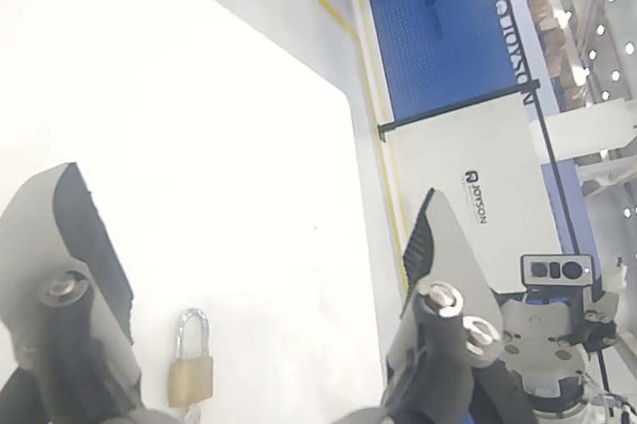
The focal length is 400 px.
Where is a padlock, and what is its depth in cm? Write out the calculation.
Position in the image: (190, 380)
Opposite edges: (190, 309), (190, 405)
Size in the image = 405 - 309 = 96 px
Actual size: about 7.9 cm
Depth = focal length * actual size / size in the image = 400 * 7.9 / 96 = 32.9 cm
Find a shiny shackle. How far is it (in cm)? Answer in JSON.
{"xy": [190, 313], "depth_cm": 34.8}
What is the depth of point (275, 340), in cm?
45.7
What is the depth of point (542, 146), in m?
2.69
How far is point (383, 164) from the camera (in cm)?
330.9
